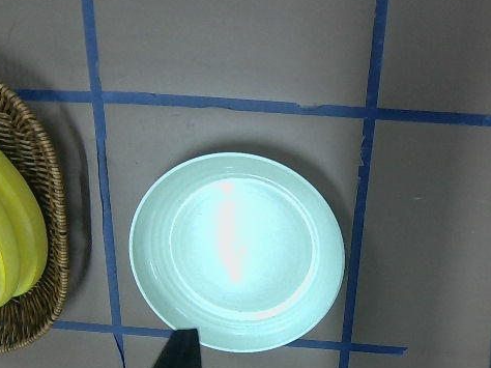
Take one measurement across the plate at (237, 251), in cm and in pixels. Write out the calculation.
Real size ~ 19.5 cm
Opposite edges: (142, 199), (332, 303)
Apparent size = sqrt((332 - 142)**2 + (303 - 199)**2) = 217 px
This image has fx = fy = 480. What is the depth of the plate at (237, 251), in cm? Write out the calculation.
Depth = focal length * real size / apparent size = 480 * 19.5 / 217 = 43.1 cm
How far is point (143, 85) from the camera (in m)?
0.42
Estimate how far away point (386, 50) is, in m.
0.40
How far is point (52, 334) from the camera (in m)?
0.51
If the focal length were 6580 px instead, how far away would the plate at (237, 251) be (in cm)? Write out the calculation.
Depth = focal length * real size / apparent size = 6580 * 19.5 / 217 = 591.3 cm
